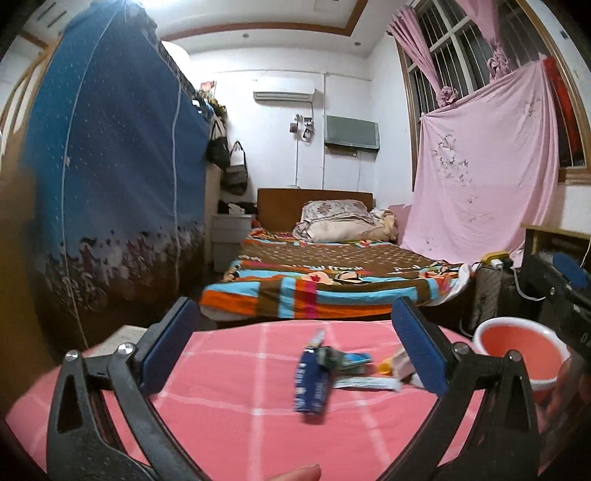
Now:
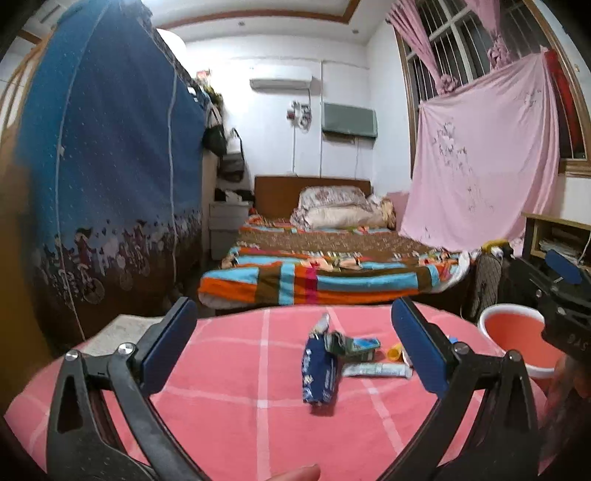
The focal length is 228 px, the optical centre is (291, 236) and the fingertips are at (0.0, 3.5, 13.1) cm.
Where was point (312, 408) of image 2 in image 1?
[303, 417]
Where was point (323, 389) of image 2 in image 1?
[314, 400]
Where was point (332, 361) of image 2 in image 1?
[324, 374]
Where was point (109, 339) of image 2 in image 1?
[112, 347]
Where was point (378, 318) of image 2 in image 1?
[372, 332]
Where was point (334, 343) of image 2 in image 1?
[327, 357]
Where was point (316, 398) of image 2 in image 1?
[308, 408]
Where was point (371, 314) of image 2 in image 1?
[365, 329]
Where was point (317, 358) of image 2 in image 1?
[310, 371]
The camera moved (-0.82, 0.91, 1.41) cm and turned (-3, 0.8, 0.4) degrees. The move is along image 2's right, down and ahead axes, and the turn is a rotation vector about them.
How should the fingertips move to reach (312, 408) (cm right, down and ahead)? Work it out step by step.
Same point in image 1: (303, 417)
Lens distortion: too large to triangulate
Depth by eye ≈ 16.0 cm
Right of the camera ≈ 1.9 cm
Down from the camera ≈ 15.4 cm
From the fingertips = (right, down, depth) − fingertips = (1.9, 15.4, 16.0) − (0.0, 3.5, 13.1) = (1.9, 11.9, 2.9) cm
Between the fingers? no
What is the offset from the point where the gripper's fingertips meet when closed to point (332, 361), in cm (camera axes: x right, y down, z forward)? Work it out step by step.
Same point in image 1: (324, 374)
Lens distortion: large, but it has little effect on this depth
With the camera's turn undone = (324, 374) rotated by (3, -0.8, -0.4) degrees = (321, 358)
Parallax in x = 321 − 332 = -11 px
Pixels from centre = 321 − 291 = 30 px
Depth = (focal length × move right − pixels from centre × move ahead) ÷ parallax = (228 × (-0.82) − 30 × 1.41) ÷ (-11) = (-186.96 − 42.3) ÷ (-11) = -229.26 ÷ (-11) = 20.8 cm
Right of the camera ≈ 4.2 cm
Down from the camera ≈ 13.0 cm
From the fingertips = (right, down, depth) − fingertips = (4.2, 13.0, 20.8) − (0.0, 3.5, 13.1) = (4.2, 9.5, 7.7) cm
Between the fingers? no
